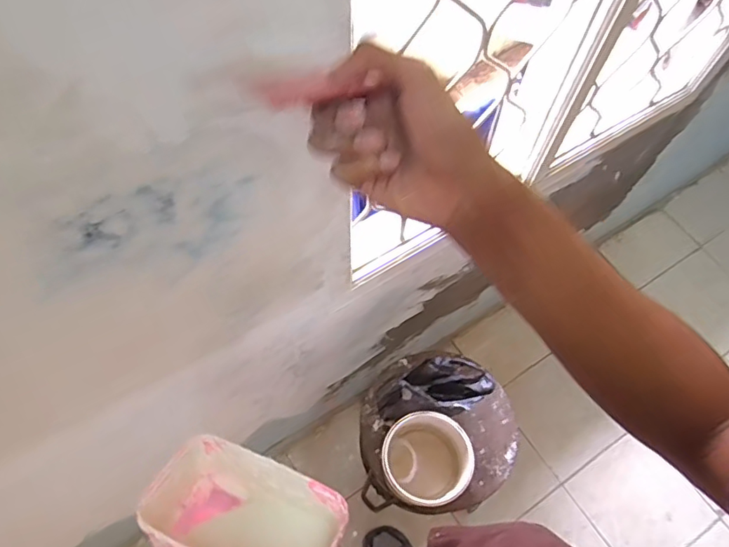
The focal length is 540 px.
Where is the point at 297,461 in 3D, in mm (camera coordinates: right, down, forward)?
(-189, 528, 1496)

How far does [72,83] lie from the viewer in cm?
34.1

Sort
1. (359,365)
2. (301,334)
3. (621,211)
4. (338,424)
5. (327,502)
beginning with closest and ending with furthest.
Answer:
(327,502) < (301,334) < (359,365) < (338,424) < (621,211)

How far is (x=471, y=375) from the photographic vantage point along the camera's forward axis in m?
1.002

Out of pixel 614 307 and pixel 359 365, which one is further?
pixel 359 365

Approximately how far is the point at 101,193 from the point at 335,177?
0.690 feet

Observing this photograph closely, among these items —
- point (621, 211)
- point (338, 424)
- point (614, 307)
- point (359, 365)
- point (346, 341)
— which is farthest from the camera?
point (621, 211)

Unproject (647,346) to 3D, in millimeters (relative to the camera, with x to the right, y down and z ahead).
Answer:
(196, 50, 375)

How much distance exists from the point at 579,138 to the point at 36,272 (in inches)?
38.39

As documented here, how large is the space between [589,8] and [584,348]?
52.5 centimetres

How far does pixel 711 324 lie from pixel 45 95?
6.118 feet

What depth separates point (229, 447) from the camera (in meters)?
0.553

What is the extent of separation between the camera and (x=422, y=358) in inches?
43.24

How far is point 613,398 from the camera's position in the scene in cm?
39.0

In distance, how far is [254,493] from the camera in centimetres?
58.5

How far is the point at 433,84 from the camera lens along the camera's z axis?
12.33 inches

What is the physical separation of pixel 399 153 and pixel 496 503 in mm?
1427

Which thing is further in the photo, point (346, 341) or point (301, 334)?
point (346, 341)

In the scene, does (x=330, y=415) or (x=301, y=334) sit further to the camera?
(x=330, y=415)

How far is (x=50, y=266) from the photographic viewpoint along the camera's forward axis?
455mm

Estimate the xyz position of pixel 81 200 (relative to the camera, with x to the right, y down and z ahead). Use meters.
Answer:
(-0.221, -0.057, 0.416)

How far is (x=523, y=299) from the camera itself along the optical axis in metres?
0.362

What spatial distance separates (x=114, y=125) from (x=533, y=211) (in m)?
0.294
